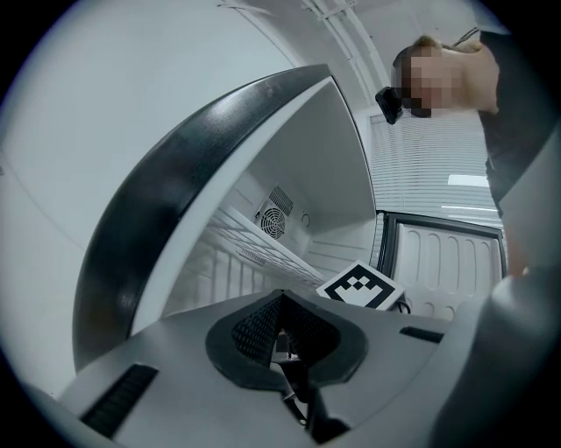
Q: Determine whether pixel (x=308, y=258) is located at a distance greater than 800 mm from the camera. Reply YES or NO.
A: NO
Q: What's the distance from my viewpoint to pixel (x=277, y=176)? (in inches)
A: Around 13.3 in
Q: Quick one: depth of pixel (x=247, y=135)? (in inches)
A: Around 2.0 in
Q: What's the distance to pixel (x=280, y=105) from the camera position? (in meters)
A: Around 0.063 m
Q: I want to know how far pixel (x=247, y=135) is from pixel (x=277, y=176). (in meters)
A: Around 0.301 m
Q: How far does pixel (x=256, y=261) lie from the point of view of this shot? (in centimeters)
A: Around 31.6 cm
